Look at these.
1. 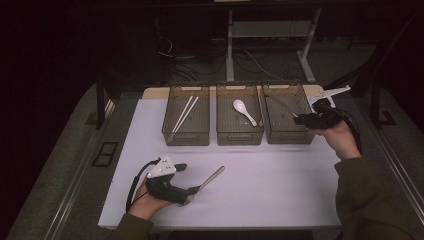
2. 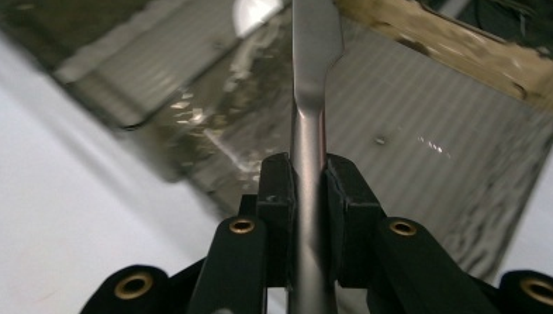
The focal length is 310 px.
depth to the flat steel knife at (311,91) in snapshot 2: 6.4in
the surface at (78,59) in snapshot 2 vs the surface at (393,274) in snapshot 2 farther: the surface at (78,59) in snapshot 2
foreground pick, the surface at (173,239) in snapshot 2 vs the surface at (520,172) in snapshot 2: the surface at (520,172) in snapshot 2
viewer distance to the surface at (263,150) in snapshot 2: 9.4in
